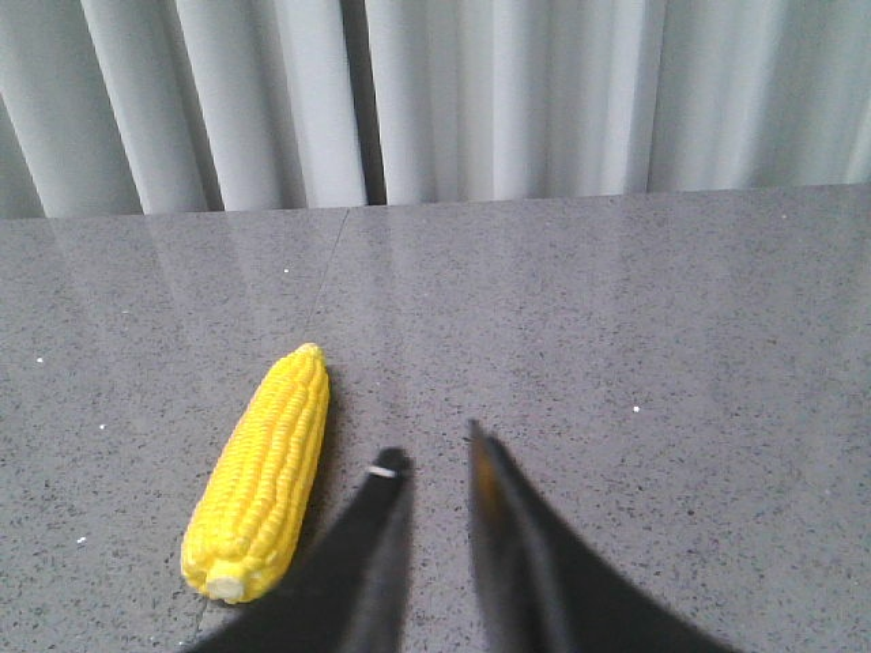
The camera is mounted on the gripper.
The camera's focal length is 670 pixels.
The distance separating the corn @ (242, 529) from the fingertips is 211 mm.
